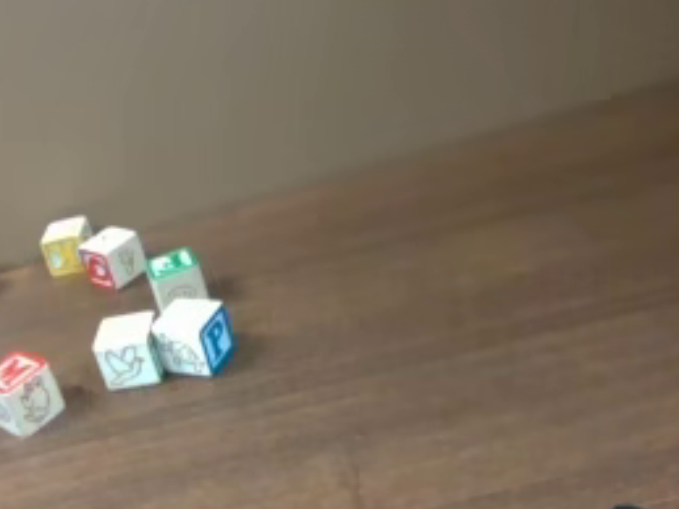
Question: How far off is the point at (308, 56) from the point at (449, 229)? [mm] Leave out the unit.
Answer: 164

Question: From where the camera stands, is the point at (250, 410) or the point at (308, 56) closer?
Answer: point at (250, 410)

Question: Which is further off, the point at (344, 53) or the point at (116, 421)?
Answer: point at (344, 53)

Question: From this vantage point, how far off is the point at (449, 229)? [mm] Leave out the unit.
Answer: 540

